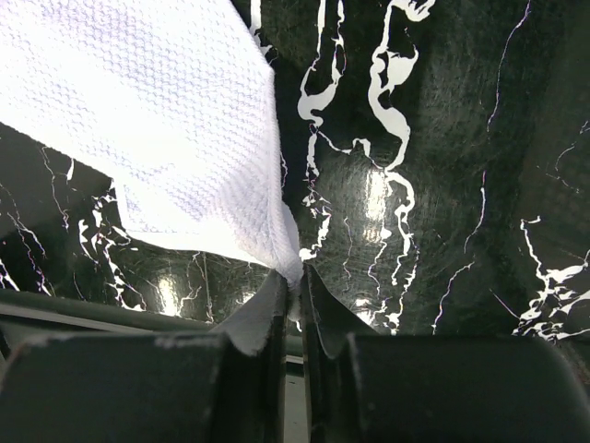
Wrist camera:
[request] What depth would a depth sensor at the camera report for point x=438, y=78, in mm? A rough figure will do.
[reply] 187
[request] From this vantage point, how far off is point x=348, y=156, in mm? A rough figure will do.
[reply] 215
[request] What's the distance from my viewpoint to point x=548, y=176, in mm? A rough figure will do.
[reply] 198
